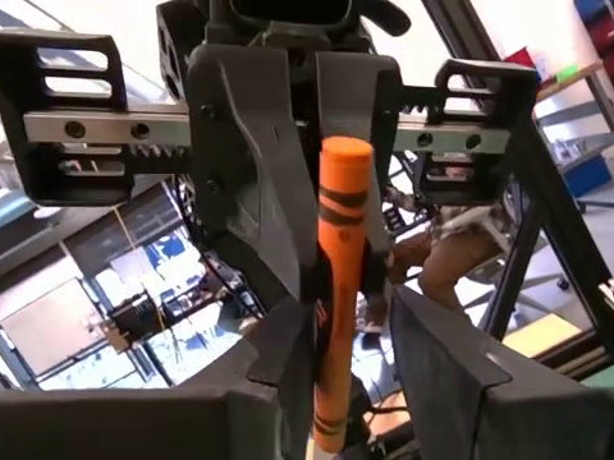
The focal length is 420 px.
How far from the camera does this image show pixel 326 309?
0.335 ft

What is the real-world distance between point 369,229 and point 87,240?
3941mm

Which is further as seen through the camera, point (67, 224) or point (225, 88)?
point (67, 224)

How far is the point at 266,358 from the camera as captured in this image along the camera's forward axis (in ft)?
0.220

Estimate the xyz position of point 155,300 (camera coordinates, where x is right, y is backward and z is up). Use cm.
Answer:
(-127.7, -350.7, -59.9)

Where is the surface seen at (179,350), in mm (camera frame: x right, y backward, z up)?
(-1068, -3484, -1016)

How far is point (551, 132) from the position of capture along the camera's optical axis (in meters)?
3.305

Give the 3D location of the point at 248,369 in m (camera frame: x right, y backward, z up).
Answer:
(-0.009, -0.064, -0.022)

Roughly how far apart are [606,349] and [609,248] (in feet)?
7.016

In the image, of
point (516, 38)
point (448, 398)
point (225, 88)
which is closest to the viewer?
point (448, 398)

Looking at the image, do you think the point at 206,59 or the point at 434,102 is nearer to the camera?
the point at 206,59

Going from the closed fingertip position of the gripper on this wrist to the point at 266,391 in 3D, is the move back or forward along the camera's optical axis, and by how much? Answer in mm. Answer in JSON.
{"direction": "back", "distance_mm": 52}

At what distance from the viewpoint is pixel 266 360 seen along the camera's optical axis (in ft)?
0.218

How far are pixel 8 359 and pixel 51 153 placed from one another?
4269mm

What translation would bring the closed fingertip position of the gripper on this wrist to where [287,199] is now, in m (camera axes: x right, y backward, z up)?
(-0.018, -0.008, 0.028)

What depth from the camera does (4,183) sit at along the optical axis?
3.202 meters

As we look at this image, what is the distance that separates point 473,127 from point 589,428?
0.158 m

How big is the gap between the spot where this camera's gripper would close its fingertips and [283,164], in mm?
47

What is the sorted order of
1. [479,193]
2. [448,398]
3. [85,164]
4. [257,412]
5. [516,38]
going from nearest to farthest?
1. [257,412]
2. [448,398]
3. [85,164]
4. [479,193]
5. [516,38]

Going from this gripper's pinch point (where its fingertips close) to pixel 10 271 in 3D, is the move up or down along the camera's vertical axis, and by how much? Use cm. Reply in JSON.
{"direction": "down", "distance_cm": 33.3}

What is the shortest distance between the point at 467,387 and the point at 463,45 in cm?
46.3

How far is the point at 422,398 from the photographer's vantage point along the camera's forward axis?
0.081 metres

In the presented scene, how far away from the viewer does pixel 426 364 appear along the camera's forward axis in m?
0.079

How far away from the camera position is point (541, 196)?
46.7cm

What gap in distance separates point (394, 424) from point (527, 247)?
0.305m

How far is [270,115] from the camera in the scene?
0.444ft

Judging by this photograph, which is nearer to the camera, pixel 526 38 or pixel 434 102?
pixel 434 102
